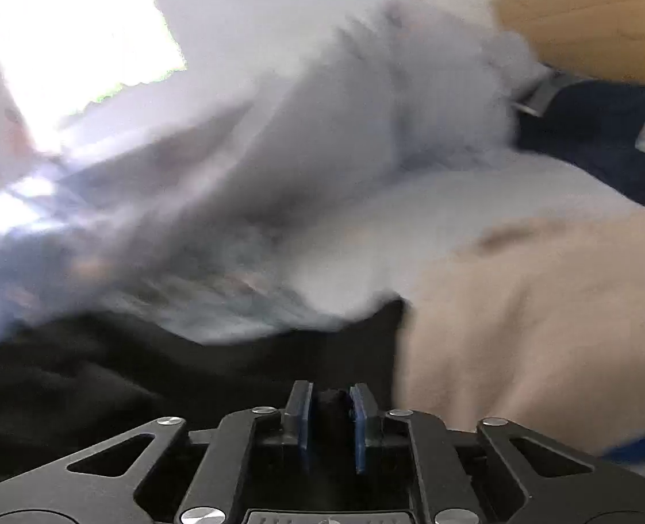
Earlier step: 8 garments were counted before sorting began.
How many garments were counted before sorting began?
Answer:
8 garments
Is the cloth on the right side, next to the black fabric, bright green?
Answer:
No, that cloth is tan.
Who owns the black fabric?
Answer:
Can't tell from the photo.
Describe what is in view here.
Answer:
A two-fingered gripper is over a blurry pile of rumpled fabric in black, tan, pale grey and dark navy, with what looks like clear plastic on the left and a bright patch of light at the upper left.
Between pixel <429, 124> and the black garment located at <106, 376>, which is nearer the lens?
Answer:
black garment located at <106, 376>
